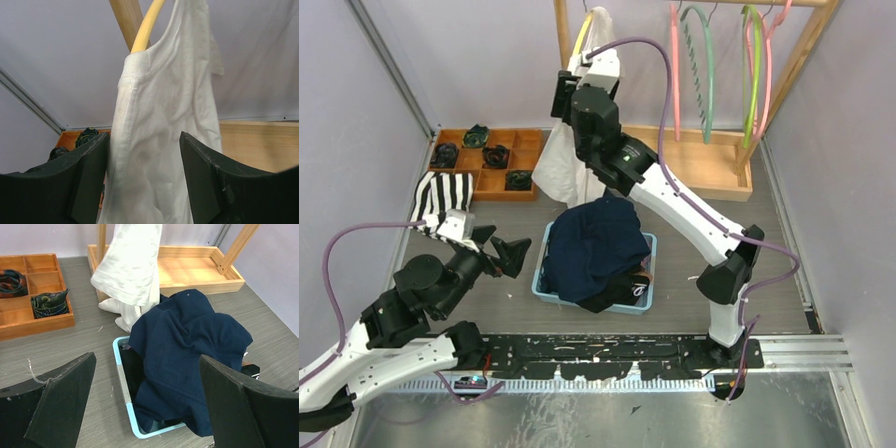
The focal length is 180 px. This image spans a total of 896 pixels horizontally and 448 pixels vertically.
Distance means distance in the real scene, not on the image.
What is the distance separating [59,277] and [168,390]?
452 mm

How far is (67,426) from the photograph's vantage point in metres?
0.100

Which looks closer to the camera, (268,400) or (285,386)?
(268,400)

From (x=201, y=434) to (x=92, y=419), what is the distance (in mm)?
229

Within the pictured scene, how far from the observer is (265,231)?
0.740 meters

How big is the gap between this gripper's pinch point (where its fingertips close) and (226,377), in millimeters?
67

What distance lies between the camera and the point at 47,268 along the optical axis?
0.584 metres

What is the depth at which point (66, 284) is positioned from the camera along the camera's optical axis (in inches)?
22.55

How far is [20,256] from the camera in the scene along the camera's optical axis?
53.3 centimetres

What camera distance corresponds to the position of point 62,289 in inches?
20.67

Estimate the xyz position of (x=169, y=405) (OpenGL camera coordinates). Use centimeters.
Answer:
(3.4, -11.5, -30.5)

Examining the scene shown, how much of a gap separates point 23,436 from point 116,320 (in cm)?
46.5

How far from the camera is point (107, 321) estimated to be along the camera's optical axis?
0.529 metres

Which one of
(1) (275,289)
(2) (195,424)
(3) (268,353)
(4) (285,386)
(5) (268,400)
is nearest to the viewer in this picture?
(5) (268,400)

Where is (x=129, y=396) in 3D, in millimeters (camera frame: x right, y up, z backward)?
(-38, -112, -342)

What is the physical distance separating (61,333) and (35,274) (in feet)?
0.638

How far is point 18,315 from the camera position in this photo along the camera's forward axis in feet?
1.552

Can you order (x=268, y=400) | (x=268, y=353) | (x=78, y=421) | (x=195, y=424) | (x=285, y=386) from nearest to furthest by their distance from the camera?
(x=268, y=400)
(x=78, y=421)
(x=195, y=424)
(x=285, y=386)
(x=268, y=353)

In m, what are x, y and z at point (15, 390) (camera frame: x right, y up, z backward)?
(-0.053, -0.021, -0.072)

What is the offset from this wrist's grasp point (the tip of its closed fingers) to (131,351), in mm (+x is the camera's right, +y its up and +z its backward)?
(-36, -14, -235)

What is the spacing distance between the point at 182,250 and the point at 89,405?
2.266 feet

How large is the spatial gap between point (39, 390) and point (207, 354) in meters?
0.274

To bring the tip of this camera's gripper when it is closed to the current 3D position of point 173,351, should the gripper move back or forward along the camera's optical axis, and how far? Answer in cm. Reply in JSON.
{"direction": "forward", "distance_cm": 16.6}

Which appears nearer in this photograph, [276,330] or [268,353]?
[268,353]

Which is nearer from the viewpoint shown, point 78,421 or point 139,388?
point 78,421

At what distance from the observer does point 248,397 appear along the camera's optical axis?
0.077 metres

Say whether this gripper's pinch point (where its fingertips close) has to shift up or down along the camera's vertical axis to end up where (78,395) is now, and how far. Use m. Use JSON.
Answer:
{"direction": "down", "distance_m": 0.020}
